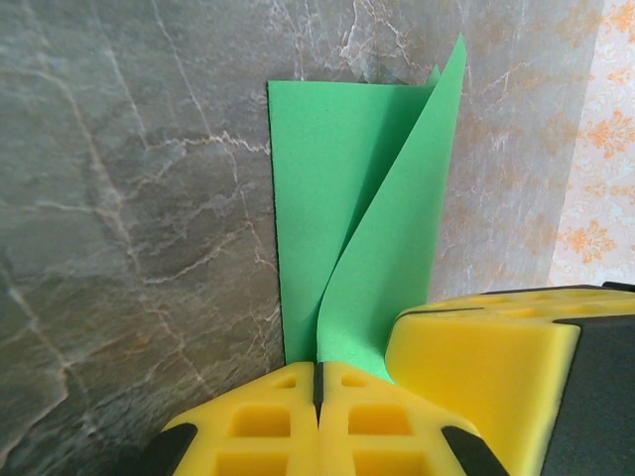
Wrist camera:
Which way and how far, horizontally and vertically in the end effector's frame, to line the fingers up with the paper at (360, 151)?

Right: 1.0cm and up: 5.0cm.

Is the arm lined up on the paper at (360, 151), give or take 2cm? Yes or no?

No.

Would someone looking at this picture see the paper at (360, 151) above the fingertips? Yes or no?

Yes.

